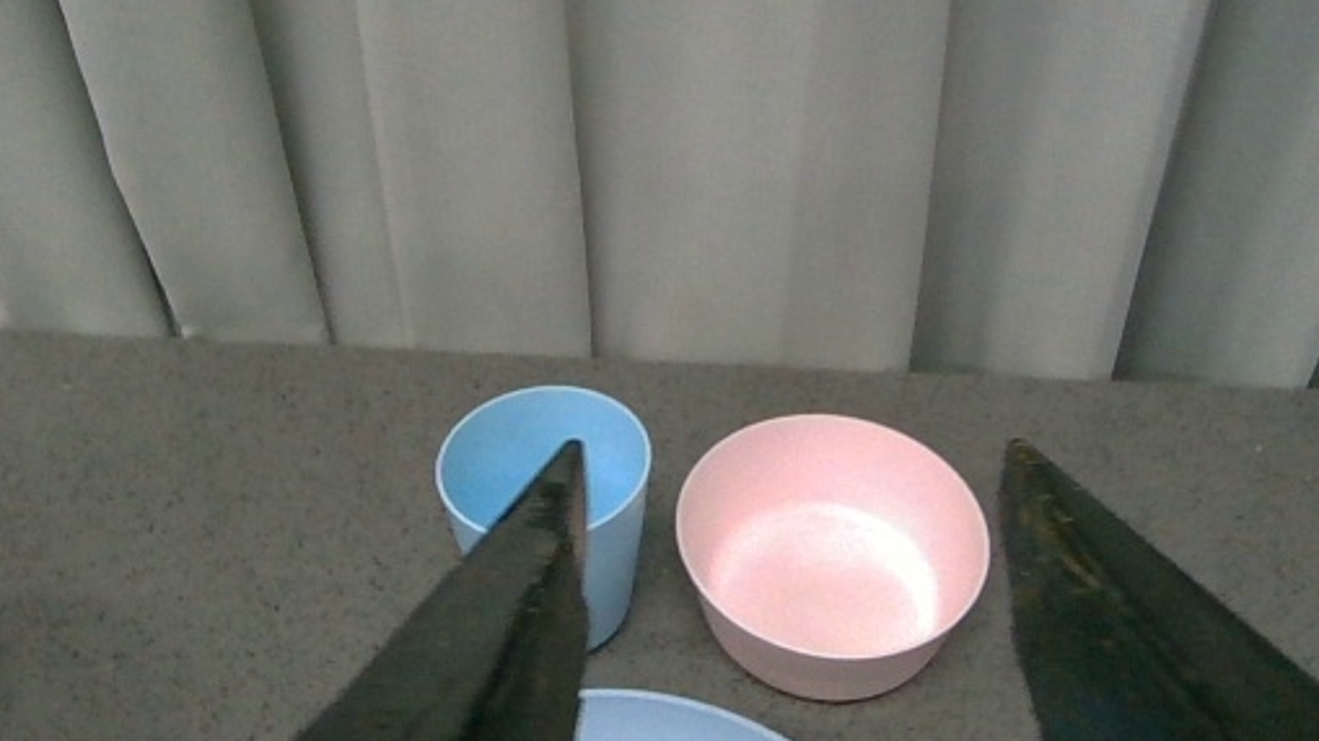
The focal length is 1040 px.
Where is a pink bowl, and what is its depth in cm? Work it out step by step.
Pixel: (830, 535)
Edge pixels: (723, 444), (934, 655)
Size in pixels = √((934 − 723)² + (655 − 444)²) = 298 px
True size ≈ 12.0 cm
Distance = focal length × true size ÷ size in pixels = 1040 × 12.0 ÷ 298 = 41.9 cm
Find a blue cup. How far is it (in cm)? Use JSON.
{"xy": [509, 436], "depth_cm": 40.3}
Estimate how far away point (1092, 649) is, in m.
0.08
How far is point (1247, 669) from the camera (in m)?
0.07
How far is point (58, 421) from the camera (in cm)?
50.9
